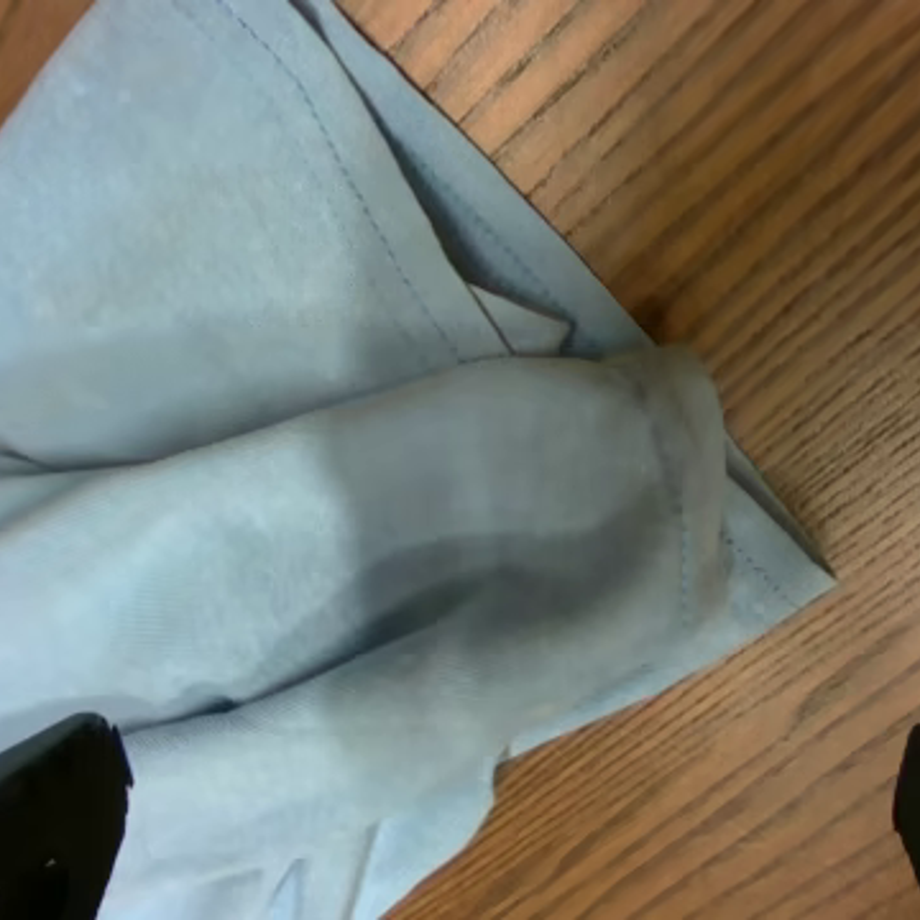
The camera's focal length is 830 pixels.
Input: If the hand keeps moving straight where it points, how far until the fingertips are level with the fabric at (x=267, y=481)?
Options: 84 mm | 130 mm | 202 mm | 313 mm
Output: 84 mm
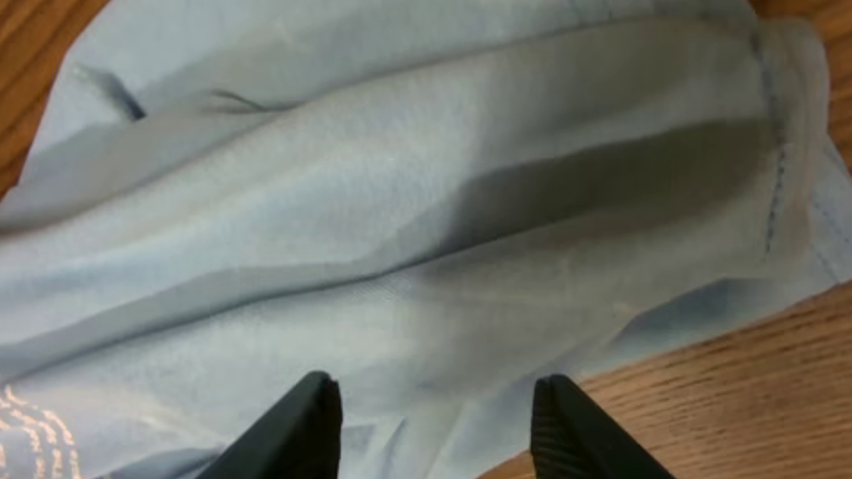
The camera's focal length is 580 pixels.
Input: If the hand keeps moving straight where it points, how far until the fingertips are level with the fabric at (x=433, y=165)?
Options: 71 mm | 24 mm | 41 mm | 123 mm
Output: 71 mm
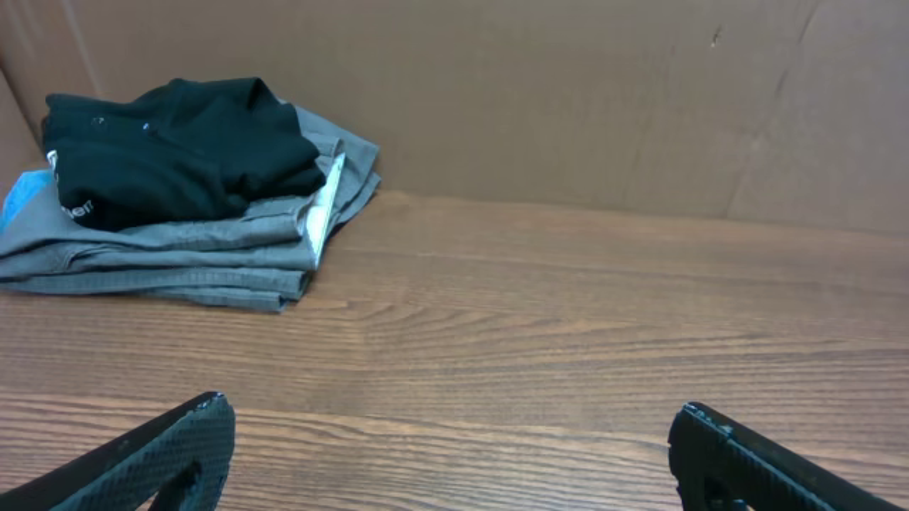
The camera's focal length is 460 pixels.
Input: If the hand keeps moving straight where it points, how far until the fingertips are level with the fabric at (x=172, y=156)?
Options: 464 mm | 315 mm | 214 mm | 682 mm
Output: 315 mm
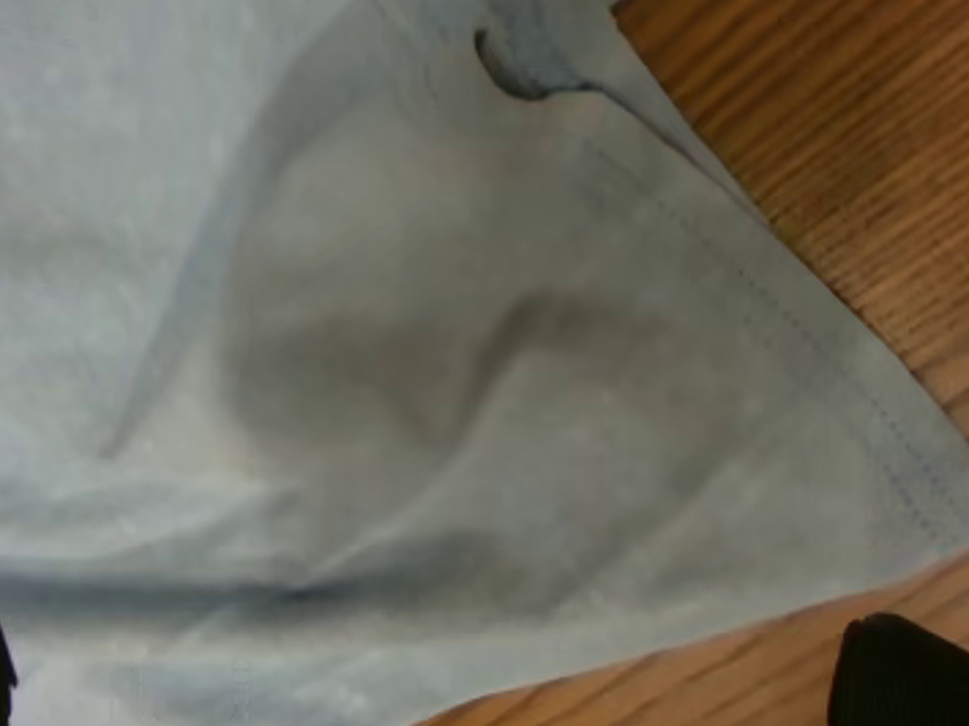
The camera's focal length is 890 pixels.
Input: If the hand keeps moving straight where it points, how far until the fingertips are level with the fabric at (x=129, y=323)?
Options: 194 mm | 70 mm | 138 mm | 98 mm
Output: 98 mm
